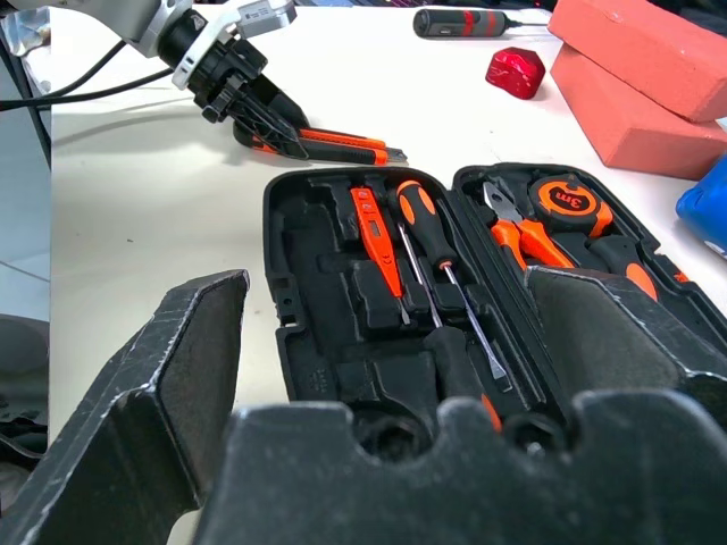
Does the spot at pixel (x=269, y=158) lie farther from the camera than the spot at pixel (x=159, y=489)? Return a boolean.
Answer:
true
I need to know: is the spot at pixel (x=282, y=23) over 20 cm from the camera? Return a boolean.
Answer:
true
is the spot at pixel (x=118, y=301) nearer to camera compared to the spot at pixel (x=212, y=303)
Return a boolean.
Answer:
false
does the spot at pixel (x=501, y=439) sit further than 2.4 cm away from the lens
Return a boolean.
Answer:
true
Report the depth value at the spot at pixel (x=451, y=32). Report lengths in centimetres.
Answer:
The depth of the spot at pixel (x=451, y=32) is 61.1 cm.
